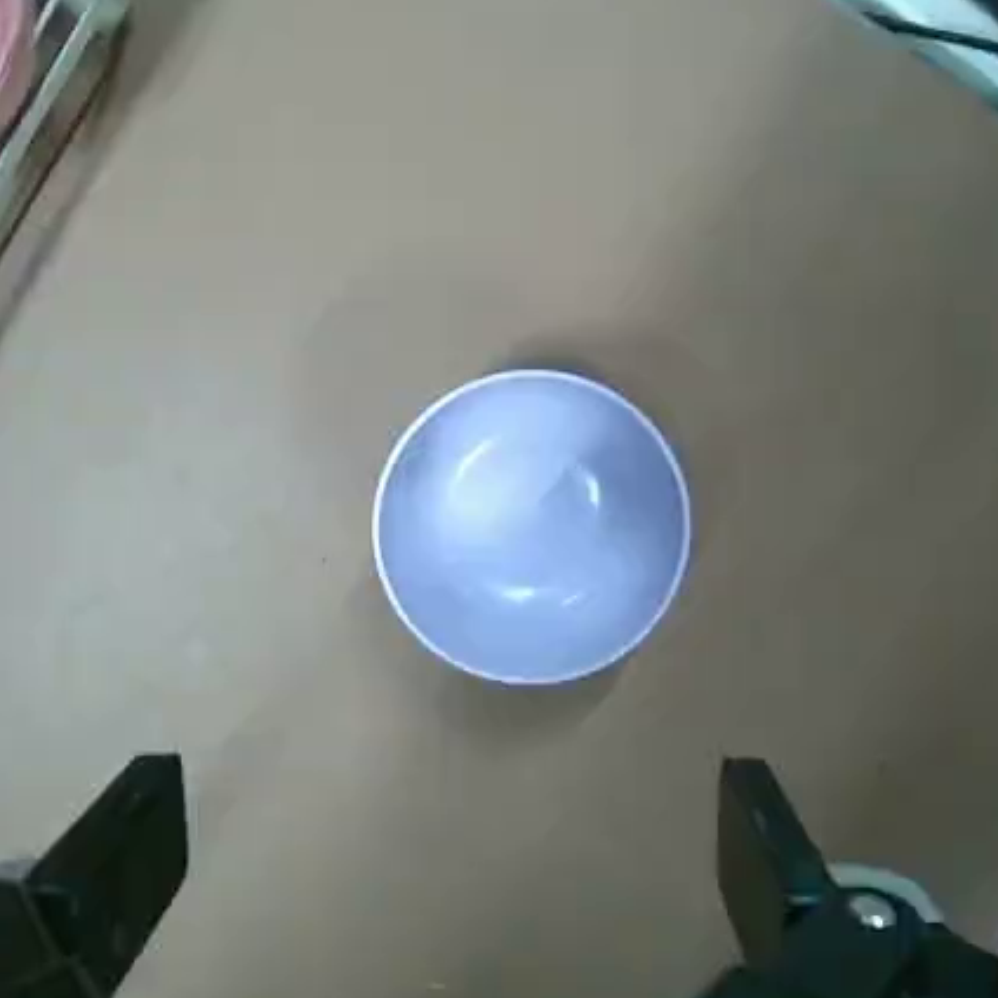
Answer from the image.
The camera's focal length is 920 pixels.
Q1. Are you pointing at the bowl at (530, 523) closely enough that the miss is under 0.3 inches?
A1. No.

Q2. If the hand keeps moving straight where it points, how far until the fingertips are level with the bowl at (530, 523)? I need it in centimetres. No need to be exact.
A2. Around 29 centimetres to go.

